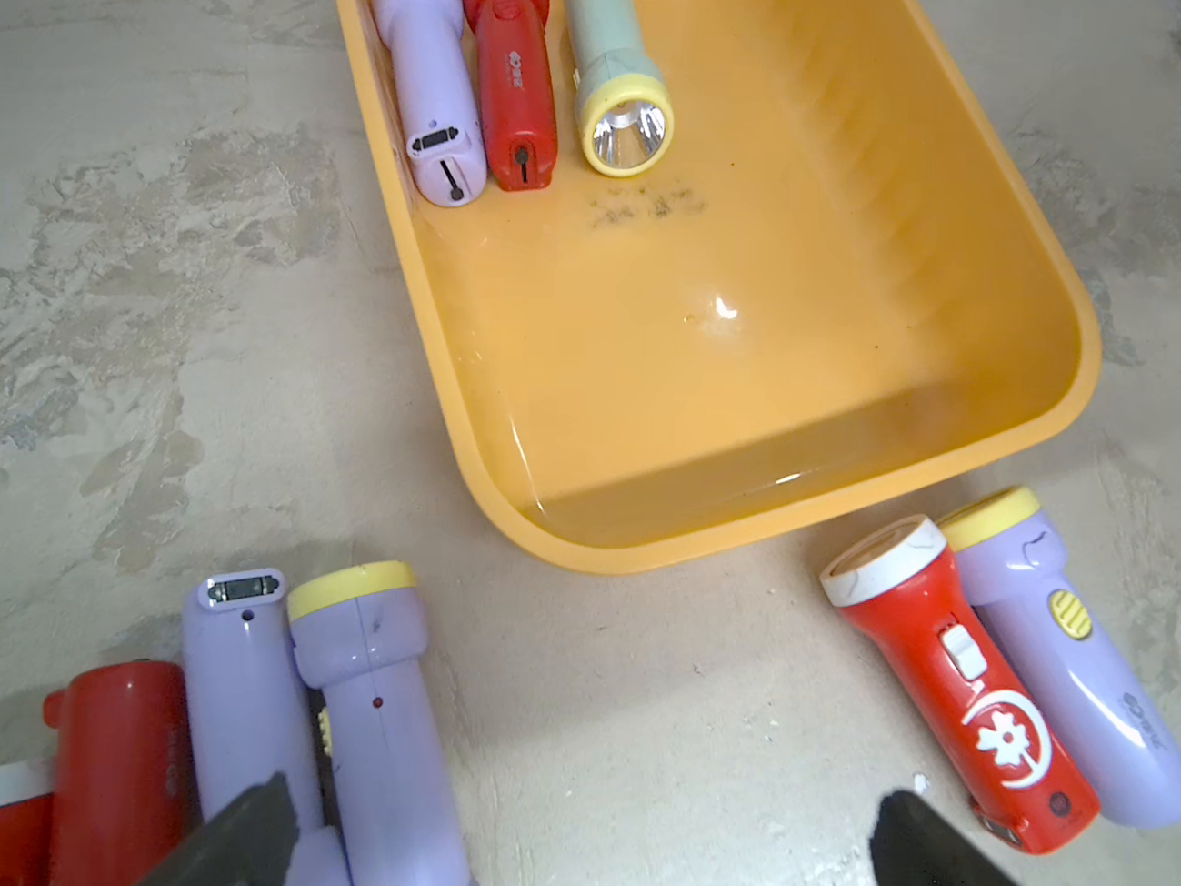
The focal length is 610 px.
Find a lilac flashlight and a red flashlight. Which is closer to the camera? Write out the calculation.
Lilac flashlight: pixel (1079, 679), depth ≈ 22.7 cm
Red flashlight: pixel (527, 91), depth ≈ 28.6 cm
Comparison: 22.7 < 28.6
Answer: lilac flashlight
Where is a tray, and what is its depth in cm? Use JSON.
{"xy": [739, 341], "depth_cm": 29.6}
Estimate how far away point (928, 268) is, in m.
0.294
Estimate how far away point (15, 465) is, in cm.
25.2
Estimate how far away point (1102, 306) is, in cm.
32.2
